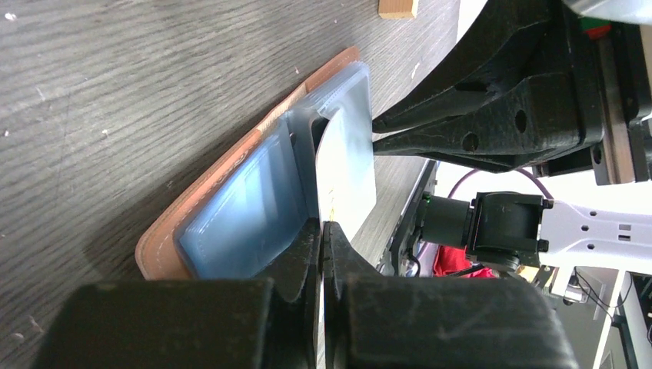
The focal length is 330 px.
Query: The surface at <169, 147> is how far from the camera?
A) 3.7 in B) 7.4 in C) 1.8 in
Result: A
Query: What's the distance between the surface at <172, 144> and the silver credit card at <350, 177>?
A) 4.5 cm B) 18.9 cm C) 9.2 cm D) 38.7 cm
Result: C
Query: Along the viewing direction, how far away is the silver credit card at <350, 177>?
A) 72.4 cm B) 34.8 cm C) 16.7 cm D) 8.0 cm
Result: C
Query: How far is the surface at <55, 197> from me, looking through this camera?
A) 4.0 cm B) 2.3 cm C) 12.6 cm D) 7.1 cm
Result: D
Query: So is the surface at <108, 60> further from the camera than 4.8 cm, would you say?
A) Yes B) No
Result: A
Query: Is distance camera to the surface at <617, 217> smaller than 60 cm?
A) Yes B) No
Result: A
